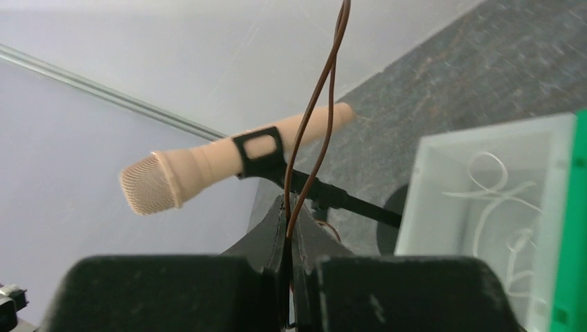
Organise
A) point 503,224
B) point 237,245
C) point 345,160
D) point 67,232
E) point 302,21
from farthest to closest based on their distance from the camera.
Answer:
point 67,232 → point 345,160 → point 302,21 → point 503,224 → point 237,245

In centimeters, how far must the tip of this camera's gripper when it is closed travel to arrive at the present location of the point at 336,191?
16.3

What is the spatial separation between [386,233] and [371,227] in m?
0.052

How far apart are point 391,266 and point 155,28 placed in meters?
0.673

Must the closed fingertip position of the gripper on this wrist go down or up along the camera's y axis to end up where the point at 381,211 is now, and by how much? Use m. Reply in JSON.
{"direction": "down", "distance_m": 0.032}

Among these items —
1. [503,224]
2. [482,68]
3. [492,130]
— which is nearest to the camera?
[492,130]

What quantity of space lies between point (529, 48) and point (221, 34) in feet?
1.549

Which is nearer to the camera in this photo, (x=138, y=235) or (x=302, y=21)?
(x=302, y=21)

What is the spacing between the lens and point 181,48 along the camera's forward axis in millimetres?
617

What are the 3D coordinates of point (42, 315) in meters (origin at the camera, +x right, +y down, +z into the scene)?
(-0.577, 0.346, 0.686)

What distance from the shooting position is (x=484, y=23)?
0.376 m

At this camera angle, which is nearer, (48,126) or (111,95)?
(48,126)

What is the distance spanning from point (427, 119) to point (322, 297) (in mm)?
423

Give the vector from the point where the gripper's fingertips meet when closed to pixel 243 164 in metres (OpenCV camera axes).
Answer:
(-0.041, -0.019, 0.109)

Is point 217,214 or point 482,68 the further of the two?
point 217,214

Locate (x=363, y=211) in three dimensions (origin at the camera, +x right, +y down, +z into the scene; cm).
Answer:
(7.6, 4.9, 32.0)

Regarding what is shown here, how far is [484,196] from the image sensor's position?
28.1 centimetres

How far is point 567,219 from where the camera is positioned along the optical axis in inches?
6.82

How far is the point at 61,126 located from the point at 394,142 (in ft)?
2.738

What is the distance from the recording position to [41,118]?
76.6 cm

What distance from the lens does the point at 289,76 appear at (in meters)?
0.632

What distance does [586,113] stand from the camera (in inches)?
7.18

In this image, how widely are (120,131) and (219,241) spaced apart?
42.8cm

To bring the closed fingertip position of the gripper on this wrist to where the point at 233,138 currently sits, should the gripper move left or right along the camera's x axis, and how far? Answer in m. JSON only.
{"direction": "left", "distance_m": 0.049}

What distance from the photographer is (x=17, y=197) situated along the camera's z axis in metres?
0.711

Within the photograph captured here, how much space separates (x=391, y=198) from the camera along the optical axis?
394mm

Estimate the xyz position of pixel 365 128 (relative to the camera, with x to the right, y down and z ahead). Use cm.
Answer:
(13.0, -6.6, 53.0)
